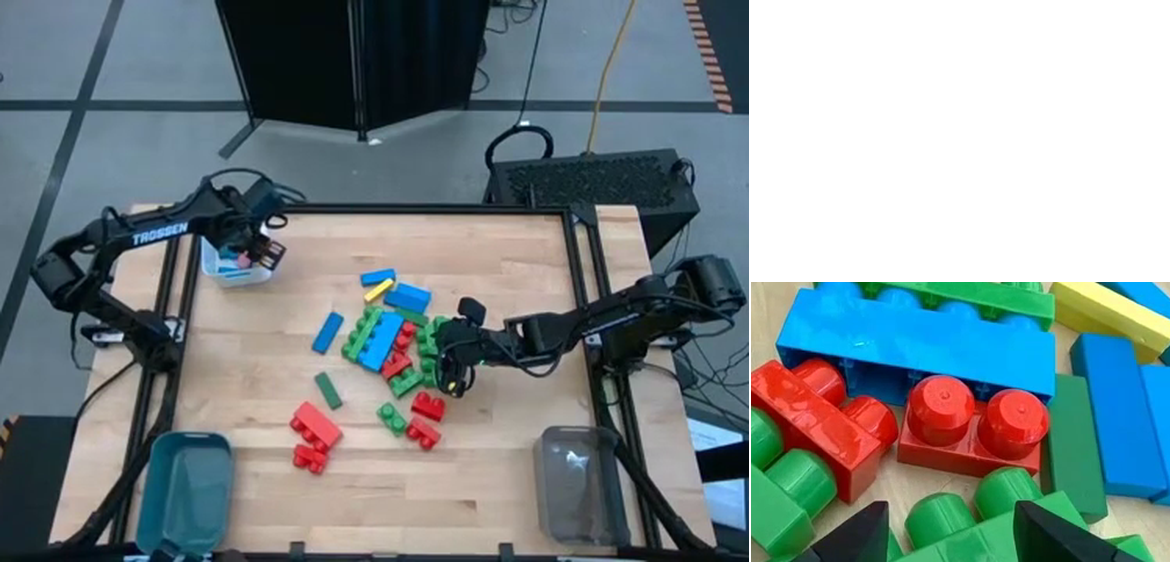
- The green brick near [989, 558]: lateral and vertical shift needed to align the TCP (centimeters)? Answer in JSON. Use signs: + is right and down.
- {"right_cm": 1.5, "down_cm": 2.7}
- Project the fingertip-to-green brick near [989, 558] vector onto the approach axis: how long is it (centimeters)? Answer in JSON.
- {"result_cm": 1.6}
